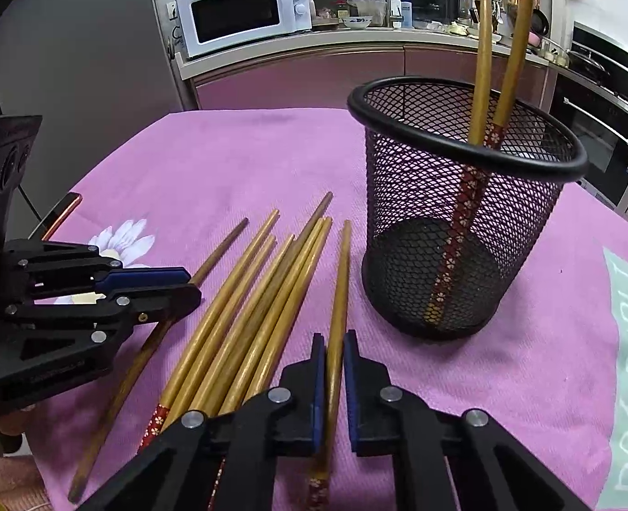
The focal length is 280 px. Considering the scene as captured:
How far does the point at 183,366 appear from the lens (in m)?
0.122

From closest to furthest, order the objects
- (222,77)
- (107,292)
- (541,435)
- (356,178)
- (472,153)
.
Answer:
(472,153) < (541,435) < (107,292) < (356,178) < (222,77)

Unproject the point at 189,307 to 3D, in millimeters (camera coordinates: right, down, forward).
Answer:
(-72, 29, 148)

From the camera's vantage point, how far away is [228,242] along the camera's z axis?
0.182 meters

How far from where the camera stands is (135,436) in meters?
0.100

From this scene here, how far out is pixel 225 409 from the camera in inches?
4.18

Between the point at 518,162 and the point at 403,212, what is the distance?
1.75 inches

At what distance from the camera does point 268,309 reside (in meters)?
0.143

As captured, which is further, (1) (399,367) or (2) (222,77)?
(2) (222,77)

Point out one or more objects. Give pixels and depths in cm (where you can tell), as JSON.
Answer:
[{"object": "pink cloth", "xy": [248, 158], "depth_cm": 25.7}, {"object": "white microwave", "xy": [243, 12]}, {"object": "black mesh cup", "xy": [461, 212]}]

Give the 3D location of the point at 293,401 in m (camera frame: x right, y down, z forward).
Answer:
(-0.007, 0.043, 0.075)

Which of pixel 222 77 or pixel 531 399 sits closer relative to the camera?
pixel 531 399

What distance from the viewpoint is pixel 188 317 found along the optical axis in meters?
0.148

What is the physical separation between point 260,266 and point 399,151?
4.48 inches

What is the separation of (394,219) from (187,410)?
0.404ft

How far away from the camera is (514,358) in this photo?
0.340 ft

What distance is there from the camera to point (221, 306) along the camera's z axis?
148 millimetres

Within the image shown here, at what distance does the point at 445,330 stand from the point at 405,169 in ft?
0.255
